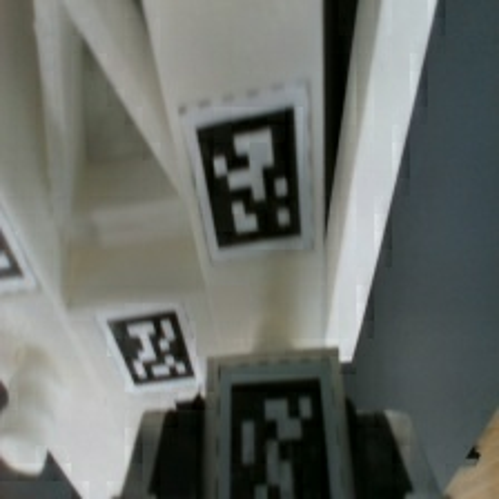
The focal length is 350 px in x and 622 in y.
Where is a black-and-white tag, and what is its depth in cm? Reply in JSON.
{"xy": [250, 159], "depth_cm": 7.4}
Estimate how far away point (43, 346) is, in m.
0.10
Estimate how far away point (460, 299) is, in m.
0.25
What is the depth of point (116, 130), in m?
0.10
